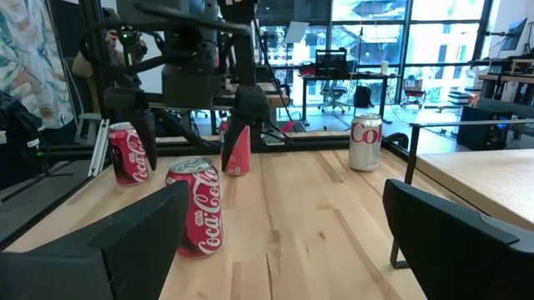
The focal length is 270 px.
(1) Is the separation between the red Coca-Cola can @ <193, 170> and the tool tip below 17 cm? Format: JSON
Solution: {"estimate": false}
